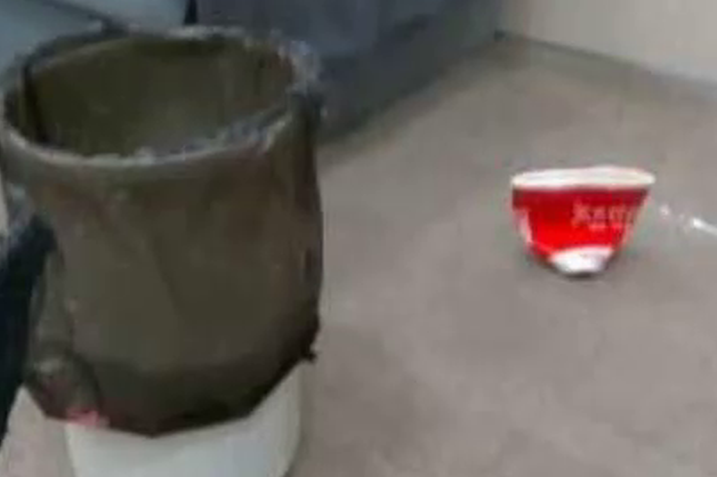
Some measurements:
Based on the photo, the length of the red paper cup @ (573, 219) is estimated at 14 cm.
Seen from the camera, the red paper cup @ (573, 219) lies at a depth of 100 cm.
